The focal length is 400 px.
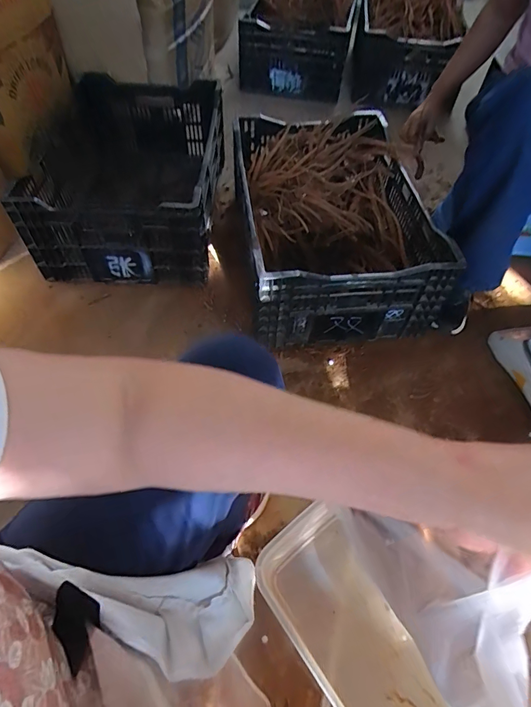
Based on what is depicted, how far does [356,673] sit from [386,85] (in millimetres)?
1623

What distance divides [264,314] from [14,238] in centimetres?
68.0

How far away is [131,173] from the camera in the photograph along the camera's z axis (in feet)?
4.153

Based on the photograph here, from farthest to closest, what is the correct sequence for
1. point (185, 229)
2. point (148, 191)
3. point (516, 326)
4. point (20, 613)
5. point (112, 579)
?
point (148, 191)
point (516, 326)
point (185, 229)
point (112, 579)
point (20, 613)

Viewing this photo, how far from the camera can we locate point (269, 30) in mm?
1326

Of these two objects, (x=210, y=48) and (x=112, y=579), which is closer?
(x=112, y=579)

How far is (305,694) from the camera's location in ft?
1.895

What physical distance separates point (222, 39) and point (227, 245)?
1040 mm

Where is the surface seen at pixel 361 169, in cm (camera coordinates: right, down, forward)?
(24.3, -46.8, 102.7)

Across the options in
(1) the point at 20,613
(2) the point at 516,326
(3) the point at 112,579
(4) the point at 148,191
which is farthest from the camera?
(4) the point at 148,191

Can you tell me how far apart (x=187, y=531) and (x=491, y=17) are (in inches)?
46.38

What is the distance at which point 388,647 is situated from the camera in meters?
0.510

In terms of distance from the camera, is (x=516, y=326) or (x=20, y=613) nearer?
(x=20, y=613)

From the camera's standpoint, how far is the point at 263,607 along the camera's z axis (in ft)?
2.033

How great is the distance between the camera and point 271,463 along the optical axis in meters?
0.215

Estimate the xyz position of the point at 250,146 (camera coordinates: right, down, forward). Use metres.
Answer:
(-0.039, -0.531, 1.038)

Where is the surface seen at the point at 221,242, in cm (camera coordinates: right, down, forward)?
(-11.9, -29.8, 108.6)

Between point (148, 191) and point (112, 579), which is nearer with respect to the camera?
point (112, 579)

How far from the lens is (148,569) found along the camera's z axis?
14.06 inches

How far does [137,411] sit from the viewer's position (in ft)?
0.777

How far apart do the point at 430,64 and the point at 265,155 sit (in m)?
0.840

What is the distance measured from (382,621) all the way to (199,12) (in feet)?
5.033

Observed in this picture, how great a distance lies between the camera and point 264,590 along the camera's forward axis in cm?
45.1
